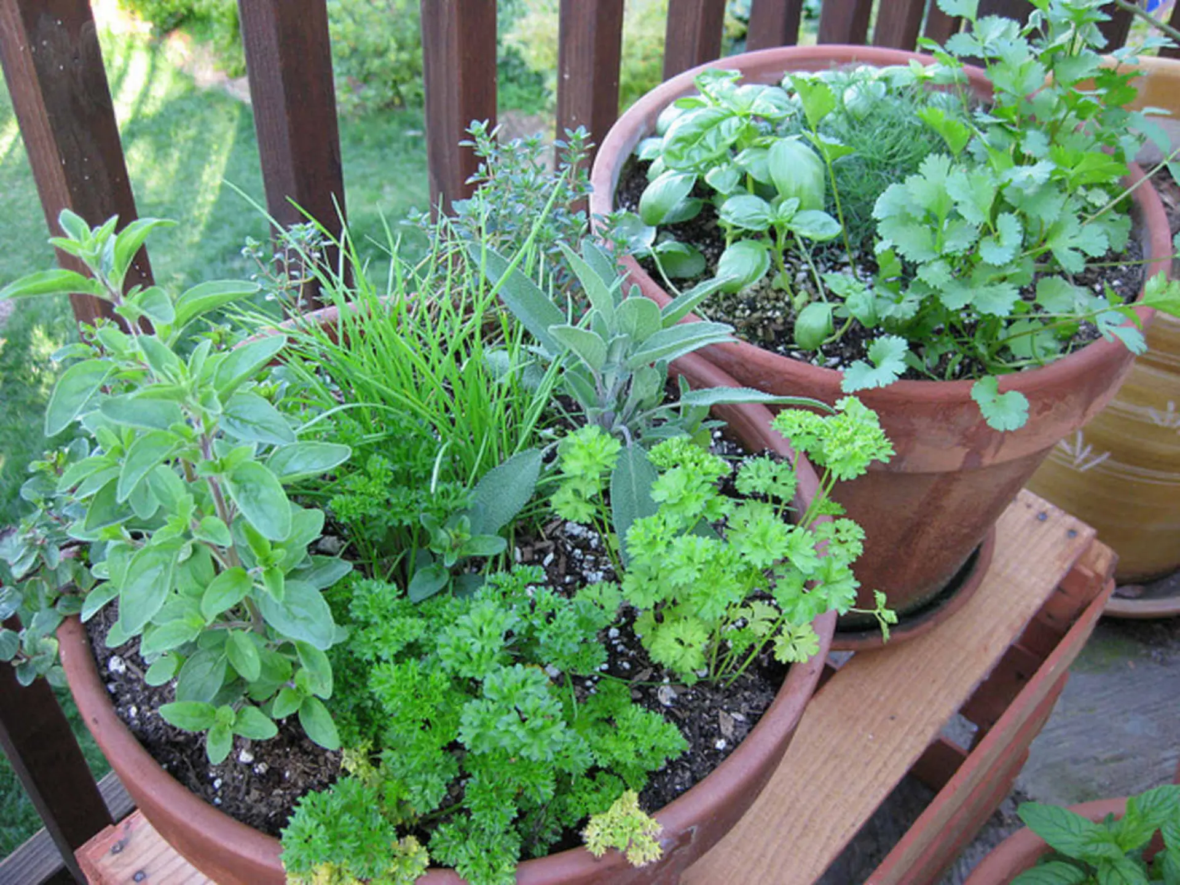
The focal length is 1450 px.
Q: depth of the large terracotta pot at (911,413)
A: About 0.840 m
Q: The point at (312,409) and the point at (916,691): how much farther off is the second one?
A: About 0.158 m
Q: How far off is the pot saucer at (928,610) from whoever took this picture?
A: About 0.994 m
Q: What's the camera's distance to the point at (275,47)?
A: About 0.918 m
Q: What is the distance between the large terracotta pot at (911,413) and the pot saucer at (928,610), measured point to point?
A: About 0.208 m
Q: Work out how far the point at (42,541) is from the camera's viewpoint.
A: About 0.754 m
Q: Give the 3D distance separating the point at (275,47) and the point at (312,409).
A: About 0.260 m
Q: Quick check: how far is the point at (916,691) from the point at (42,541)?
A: About 0.556 m
